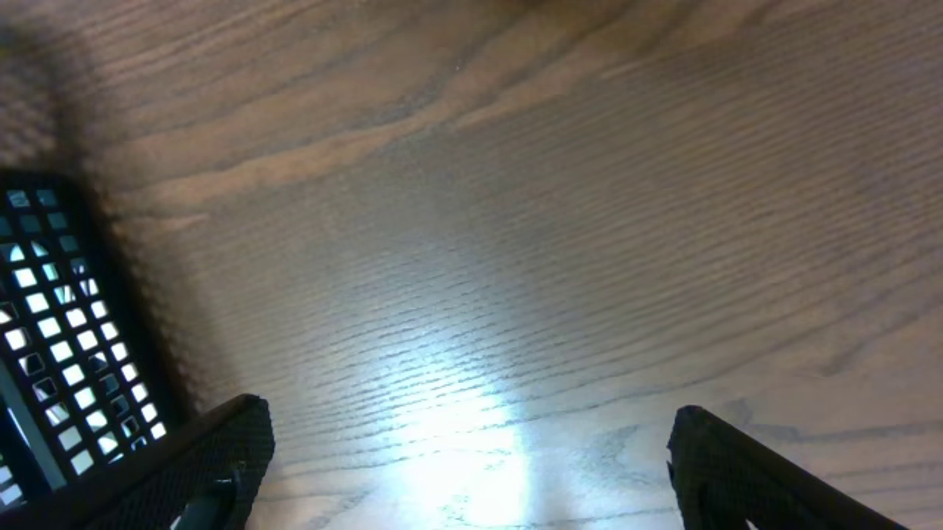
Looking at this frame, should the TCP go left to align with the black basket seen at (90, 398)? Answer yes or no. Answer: Yes
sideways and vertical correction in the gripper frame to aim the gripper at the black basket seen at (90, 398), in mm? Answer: Left 179 millimeters, down 81 millimeters
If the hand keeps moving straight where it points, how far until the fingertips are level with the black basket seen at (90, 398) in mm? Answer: 104 millimeters
